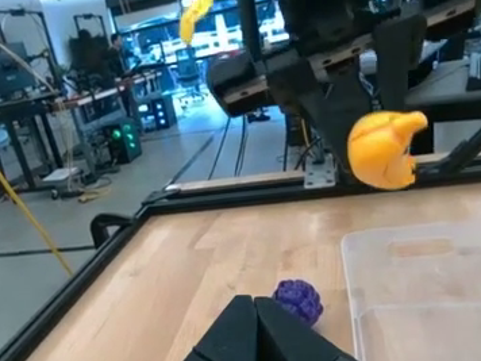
Project the fingertip-to-container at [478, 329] vector onto the approach axis: how long is it? (Unit: centimetres) Round it. -> approx. 22 centimeters
Should the TCP slide left or right to align with the container? -> right
Quick one: in the hand's frame, is the container up or down from the tool line, and how far? (Unit: centimetres) Round it. -> down 14 centimeters
